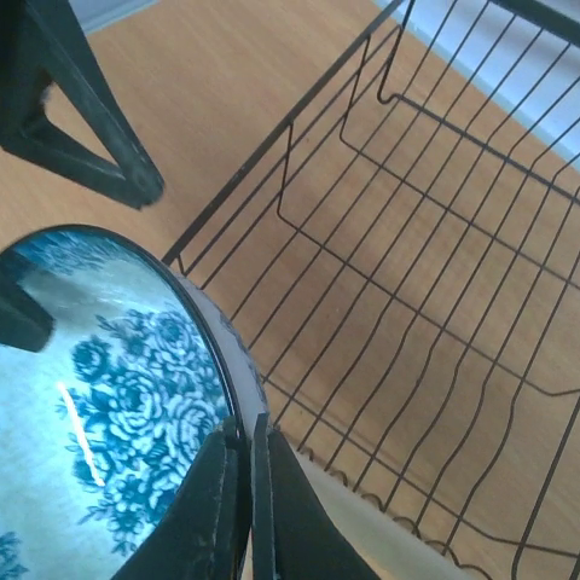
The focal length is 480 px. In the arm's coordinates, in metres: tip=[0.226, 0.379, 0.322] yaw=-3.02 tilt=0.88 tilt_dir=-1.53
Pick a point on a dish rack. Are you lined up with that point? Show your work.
Dish rack: pixel (412, 254)
Spot straight below the gripper: (241, 454)
Gap right in the picture ≈ 0.195 m
Gap up in the picture ≈ 0.214 m
Picture right, in the arm's axes = (cos(yaw), sin(yaw)) = (cos(-3.02), sin(-3.02)) = (-0.993, -0.121)
Picture up, in the arm's axes = (-sin(yaw), cos(yaw)) = (0.121, -0.993)
Move = gap right * picture right + gap up * picture up = 0.195 * (-0.993, -0.121) + 0.214 * (0.121, -0.993) = (-0.168, -0.236) m
Target = tip + move = (0.226, 0.379) + (-0.168, -0.236) = (0.058, 0.143) m
Distance to move = sqrt((-0.168)^2 + (-0.236)^2) = 0.290 m
Lined up (within 0.02 m)? 0.290 >= 0.02, so no
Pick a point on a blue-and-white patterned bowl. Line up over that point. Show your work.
Blue-and-white patterned bowl: pixel (63, 447)
Spot straight below the gripper: (241, 454)
Gap right in the picture ≈ -0.055 m
Gap up in the picture ≈ 0.008 m
Picture right, in the arm's axes = (cos(yaw), sin(yaw)) = (cos(-3.02), sin(-3.02)) = (-0.993, -0.121)
Picture up, in the arm's axes = (-sin(yaw), cos(yaw)) = (0.121, -0.993)
Move = gap right * picture right + gap up * picture up = -0.055 * (-0.993, -0.121) + 0.008 * (0.121, -0.993) = (0.056, -0.001) m
Target = tip + move = (0.226, 0.379) + (0.056, -0.001) = (0.282, 0.378) m
Distance to move = sqrt(0.056^2 + (-0.001)^2) = 0.056 m
Lined up before moving (within 0.02 m)? 0.056 >= 0.02, so no
